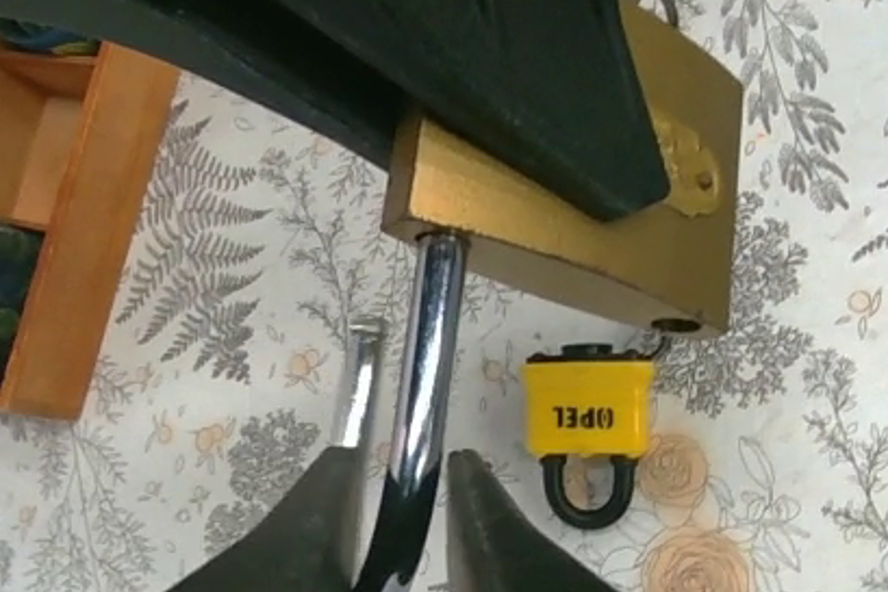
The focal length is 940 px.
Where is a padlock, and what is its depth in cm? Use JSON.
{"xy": [591, 380], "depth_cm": 33.8}
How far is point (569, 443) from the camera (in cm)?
34.0
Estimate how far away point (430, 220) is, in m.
0.13
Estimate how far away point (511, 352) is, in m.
0.38
